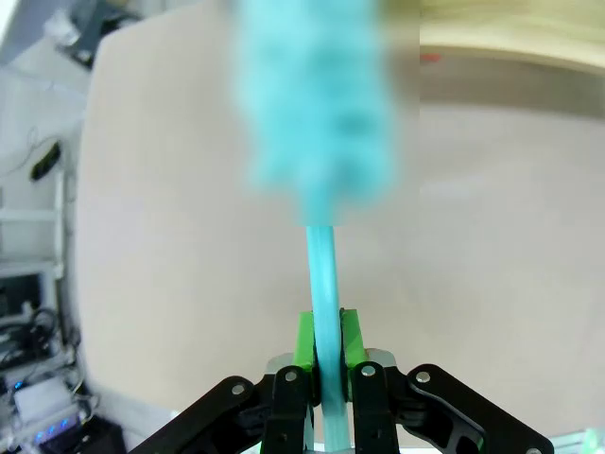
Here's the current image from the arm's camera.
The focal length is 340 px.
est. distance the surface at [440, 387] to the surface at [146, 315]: 45.1 cm
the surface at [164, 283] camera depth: 43.4 cm
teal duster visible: True
